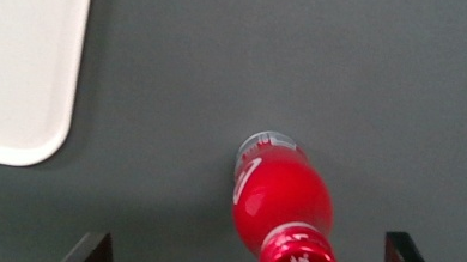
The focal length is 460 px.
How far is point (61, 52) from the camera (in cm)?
32.5
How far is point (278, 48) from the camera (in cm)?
33.9
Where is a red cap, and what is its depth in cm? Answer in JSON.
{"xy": [297, 261], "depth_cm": 15.0}
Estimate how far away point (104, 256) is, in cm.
13.5
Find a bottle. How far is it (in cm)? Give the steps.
Position in the image: (281, 200)
Opposite edges: (236, 227), (332, 218)
Size in the image = √((332 - 236)² + (227 - 218)²) = 96 px
True size ≈ 4.4 cm
Depth = focal length × true size / size in the image = 460 × 4.4 / 96 = 21.1 cm
